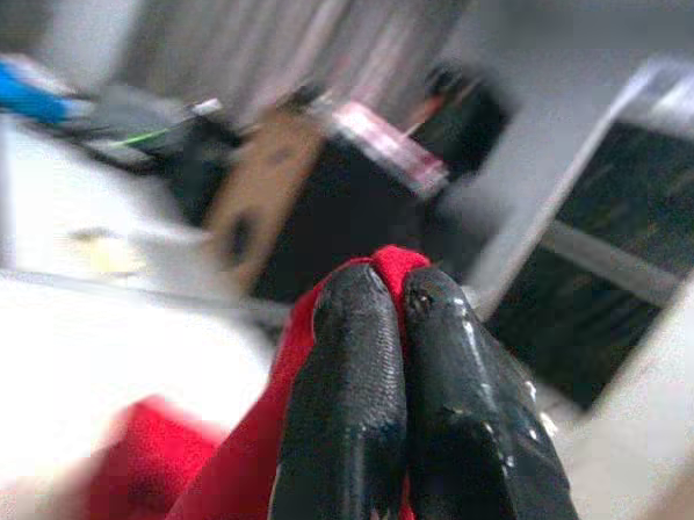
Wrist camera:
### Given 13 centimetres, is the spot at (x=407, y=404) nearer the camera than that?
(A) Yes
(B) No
A

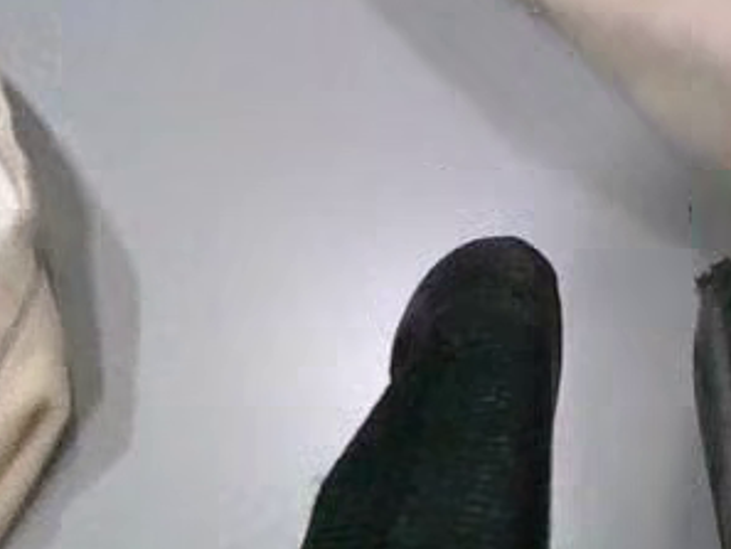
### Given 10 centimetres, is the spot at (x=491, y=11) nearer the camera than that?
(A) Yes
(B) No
B

